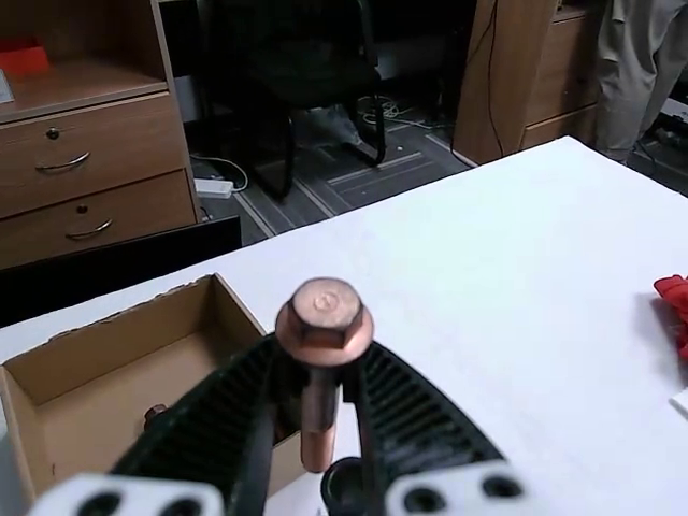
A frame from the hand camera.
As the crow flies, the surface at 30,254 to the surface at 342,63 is 35.2 in.
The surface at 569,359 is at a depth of 14.3 in.
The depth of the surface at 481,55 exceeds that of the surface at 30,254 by 18.5 in.
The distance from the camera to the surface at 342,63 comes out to 52.8 in.
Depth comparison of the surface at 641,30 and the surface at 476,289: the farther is the surface at 641,30.
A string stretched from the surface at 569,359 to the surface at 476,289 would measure 3.4 in.
